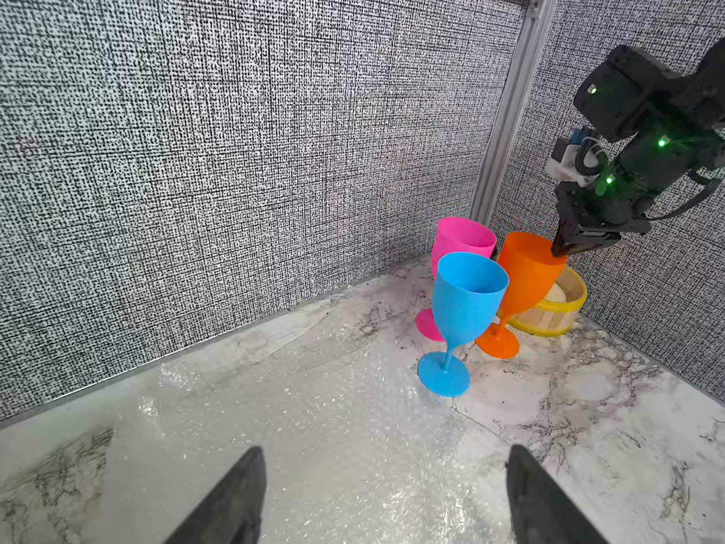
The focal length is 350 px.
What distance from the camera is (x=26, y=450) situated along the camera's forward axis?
1.195 ft

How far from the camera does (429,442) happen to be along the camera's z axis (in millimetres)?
403

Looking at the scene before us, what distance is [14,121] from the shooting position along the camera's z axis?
0.315m

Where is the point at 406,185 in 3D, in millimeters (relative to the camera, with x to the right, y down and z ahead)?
(84, -151, 645)

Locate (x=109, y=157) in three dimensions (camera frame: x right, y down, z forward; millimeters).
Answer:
(-257, -110, 367)

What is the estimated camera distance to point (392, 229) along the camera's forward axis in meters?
0.674

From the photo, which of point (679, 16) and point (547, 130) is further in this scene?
point (547, 130)

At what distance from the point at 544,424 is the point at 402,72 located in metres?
0.504

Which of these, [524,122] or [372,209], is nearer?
[372,209]

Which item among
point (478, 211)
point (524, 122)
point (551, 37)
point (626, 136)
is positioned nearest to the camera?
point (626, 136)

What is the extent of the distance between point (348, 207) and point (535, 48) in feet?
1.480

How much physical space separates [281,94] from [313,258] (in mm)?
242

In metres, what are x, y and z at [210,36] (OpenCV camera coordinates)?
(-0.156, -0.229, 0.365)

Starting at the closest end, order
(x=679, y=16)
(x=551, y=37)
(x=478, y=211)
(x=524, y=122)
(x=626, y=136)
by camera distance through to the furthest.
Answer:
(x=626, y=136) < (x=679, y=16) < (x=551, y=37) < (x=524, y=122) < (x=478, y=211)

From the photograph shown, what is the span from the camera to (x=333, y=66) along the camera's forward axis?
456 millimetres

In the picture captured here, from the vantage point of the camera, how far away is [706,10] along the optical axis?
0.452 metres

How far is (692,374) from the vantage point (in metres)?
0.564

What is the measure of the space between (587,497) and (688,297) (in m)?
0.388

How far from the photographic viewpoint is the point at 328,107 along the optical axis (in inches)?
18.96

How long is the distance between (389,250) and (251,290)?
28.1 centimetres

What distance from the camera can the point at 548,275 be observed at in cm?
44.8

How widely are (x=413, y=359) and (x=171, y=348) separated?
0.338 meters

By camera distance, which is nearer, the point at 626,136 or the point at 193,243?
the point at 626,136
